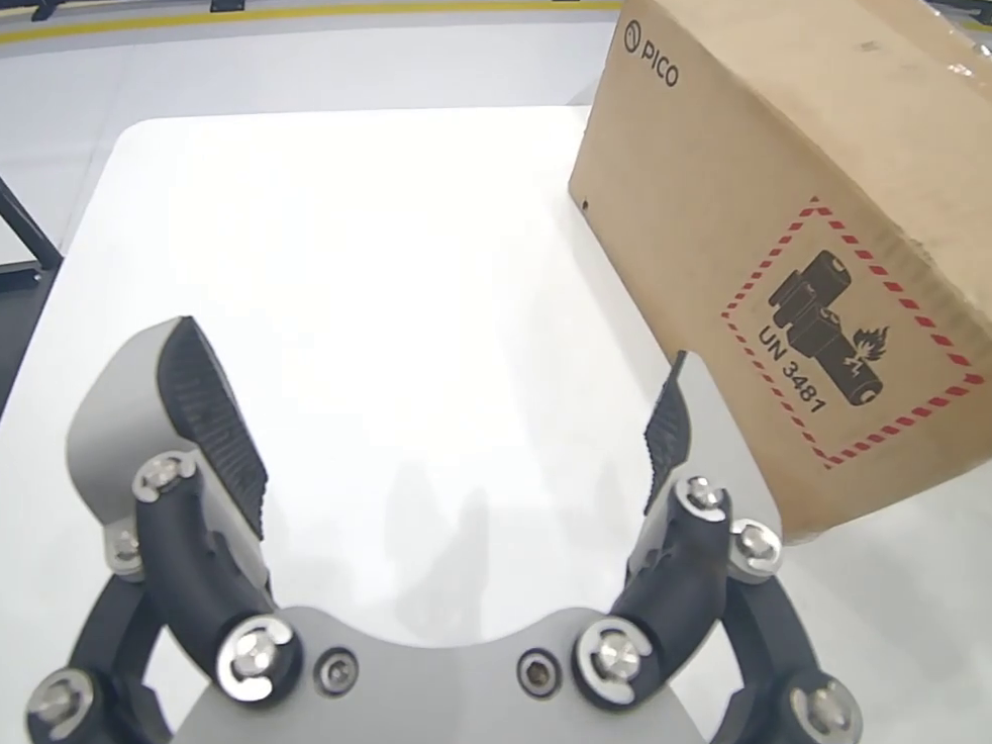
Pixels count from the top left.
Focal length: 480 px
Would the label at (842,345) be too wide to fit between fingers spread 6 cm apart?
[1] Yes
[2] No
1
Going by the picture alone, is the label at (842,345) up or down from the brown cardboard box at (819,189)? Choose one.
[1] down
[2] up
1
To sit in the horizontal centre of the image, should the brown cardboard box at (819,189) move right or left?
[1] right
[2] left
2
